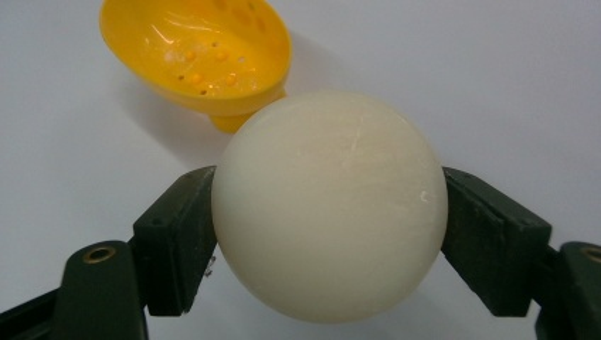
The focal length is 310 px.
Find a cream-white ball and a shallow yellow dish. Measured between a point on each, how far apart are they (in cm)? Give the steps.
Cream-white ball: pixel (330, 187), depth ≈ 7.8 cm
Shallow yellow dish: pixel (206, 48), depth ≈ 19.5 cm
Offset across the image ≈ 10.6 cm
Depth offset = 19.5 - 7.8 = 11.7 cm
Straight-line distance = √(offset across the image² + depth offset²) = √(10.6² + 11.7²) = 15.8 cm
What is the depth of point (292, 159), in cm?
8.0
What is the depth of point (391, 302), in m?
0.079
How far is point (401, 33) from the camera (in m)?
0.216
